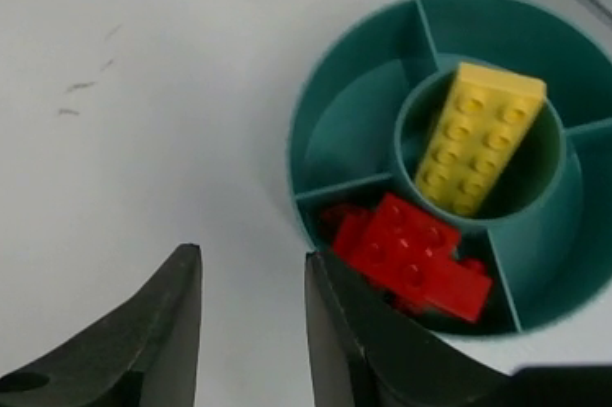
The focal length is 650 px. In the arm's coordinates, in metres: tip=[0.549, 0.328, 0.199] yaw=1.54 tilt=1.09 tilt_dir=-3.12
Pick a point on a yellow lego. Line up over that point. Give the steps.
Yellow lego: pixel (490, 110)
Spot straight below the gripper: (291, 296)
Error right in the picture ≈ 0.081 m
Error up in the picture ≈ 0.064 m
Picture right, in the arm's axes = (cos(yaw), sin(yaw)) = (cos(1.54), sin(1.54)) = (0.031, 1.000)
Picture up, in the arm's axes = (-sin(yaw), cos(yaw)) = (-1.000, 0.031)
Move = error right · picture right + error up · picture up = 0.081 · (0.031, 1.000) + 0.064 · (-1.000, 0.031) = (-0.061, 0.083) m
Target = tip + move = (0.549, 0.328) + (-0.061, 0.083) = (0.488, 0.411) m
Length of the move = √((-0.061)² + 0.083²) = 0.103 m
Lined up before the move (within 0.02 m)? 0.103 ≥ 0.02, so no
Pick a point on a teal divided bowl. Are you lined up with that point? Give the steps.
Teal divided bowl: pixel (555, 229)
Spot straight below the gripper: (291, 296)
Error right in the picture ≈ 0.132 m
Error up in the picture ≈ 0.030 m
Picture right, in the arm's axes = (cos(yaw), sin(yaw)) = (cos(1.54), sin(1.54)) = (0.031, 1.000)
Picture up, in the arm's axes = (-sin(yaw), cos(yaw)) = (-1.000, 0.031)
Move = error right · picture right + error up · picture up = 0.132 · (0.031, 1.000) + 0.030 · (-1.000, 0.031) = (-0.026, 0.133) m
Target = tip + move = (0.549, 0.328) + (-0.026, 0.133) = (0.523, 0.461) m
Length of the move = √((-0.026)² + 0.133²) = 0.136 m
Lined up (within 0.02 m)? 0.136 ≥ 0.02, so no
